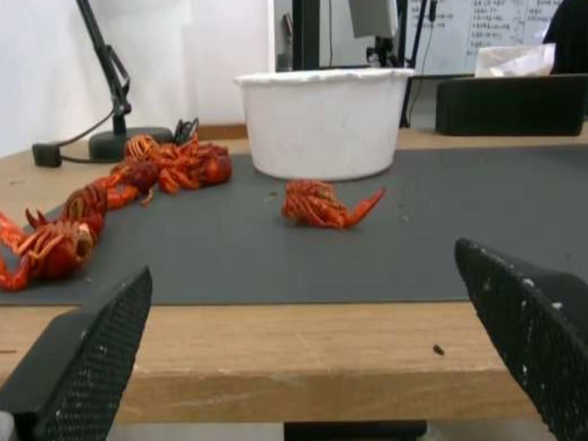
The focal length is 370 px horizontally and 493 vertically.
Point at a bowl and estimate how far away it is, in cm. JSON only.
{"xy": [323, 121], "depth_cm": 38.7}
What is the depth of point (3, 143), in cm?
80.3
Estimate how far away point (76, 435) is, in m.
0.076
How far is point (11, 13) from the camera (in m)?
0.735
